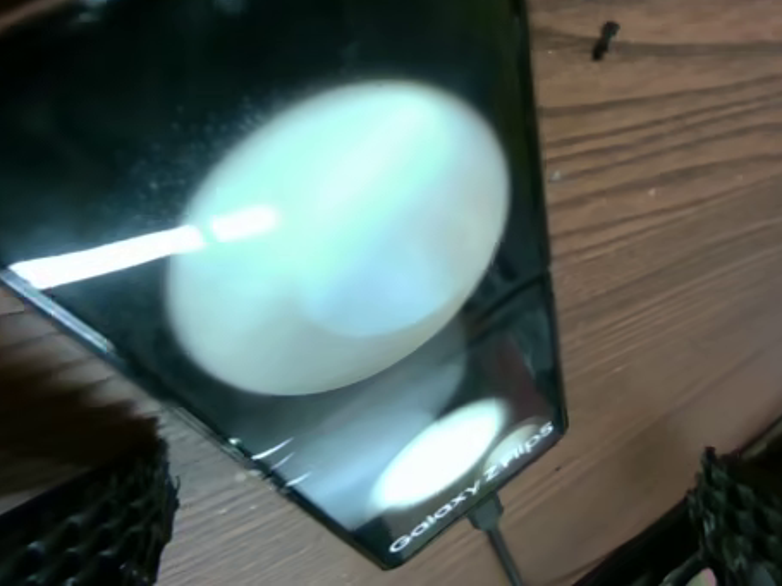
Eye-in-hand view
Is the phone located at (318, 260) inside 7.6 cm of the manipulator's finger tips?
Options: Yes | No

Yes

